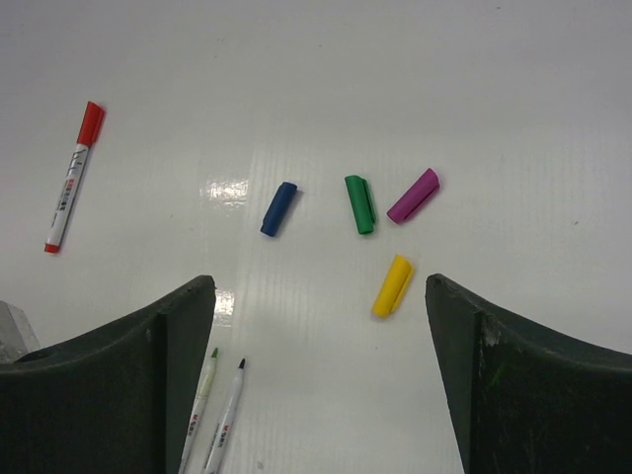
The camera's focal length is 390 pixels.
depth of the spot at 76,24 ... 39.3 cm
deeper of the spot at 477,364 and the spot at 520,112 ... The spot at 520,112
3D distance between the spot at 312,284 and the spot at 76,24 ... 37.3 cm
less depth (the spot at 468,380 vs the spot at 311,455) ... The spot at 468,380
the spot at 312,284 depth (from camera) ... 27.3 cm
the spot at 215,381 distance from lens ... 27.8 cm
